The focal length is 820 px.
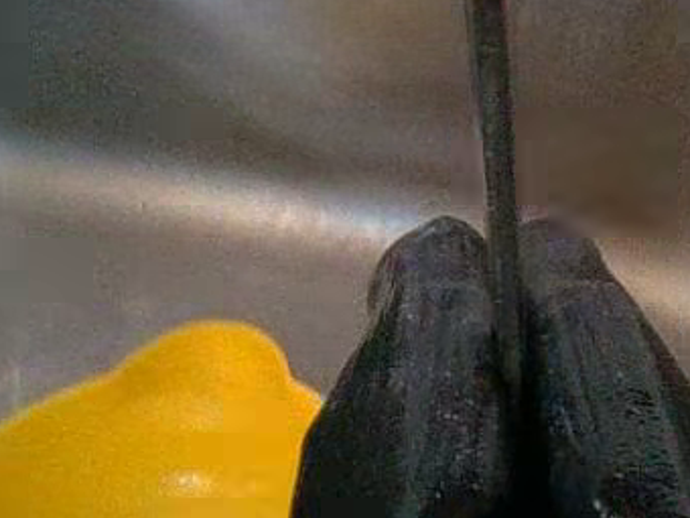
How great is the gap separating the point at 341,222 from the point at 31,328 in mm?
107

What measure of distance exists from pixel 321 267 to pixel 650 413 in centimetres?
22.9

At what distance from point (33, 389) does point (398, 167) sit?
0.14 m

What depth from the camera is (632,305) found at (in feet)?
0.24

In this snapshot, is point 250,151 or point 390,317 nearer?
point 390,317

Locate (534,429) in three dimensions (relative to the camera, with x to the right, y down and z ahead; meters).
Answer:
(0.015, 0.014, 0.065)

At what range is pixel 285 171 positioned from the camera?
28.3 cm

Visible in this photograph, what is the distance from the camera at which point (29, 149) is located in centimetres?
29.1

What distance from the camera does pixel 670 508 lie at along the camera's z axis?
0.183 feet

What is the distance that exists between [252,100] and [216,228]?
0.05 m

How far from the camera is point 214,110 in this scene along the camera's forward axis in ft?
0.89

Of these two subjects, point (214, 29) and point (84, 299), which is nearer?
point (214, 29)

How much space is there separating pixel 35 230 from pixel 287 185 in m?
0.09

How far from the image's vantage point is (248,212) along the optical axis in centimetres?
29.0

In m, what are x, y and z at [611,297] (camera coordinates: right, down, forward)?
(0.024, 0.003, 0.071)

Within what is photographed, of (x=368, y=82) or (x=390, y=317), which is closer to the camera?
(x=390, y=317)

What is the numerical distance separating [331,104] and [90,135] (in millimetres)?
88

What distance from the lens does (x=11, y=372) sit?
26.7 cm

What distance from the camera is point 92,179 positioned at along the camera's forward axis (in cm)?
29.2

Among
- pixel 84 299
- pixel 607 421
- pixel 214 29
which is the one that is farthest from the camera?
pixel 84 299

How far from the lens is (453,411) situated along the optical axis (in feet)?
0.20

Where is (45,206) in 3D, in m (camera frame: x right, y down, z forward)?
(-0.105, -0.019, 0.294)

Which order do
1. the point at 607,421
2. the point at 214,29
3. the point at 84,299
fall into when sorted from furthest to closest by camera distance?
1. the point at 84,299
2. the point at 214,29
3. the point at 607,421
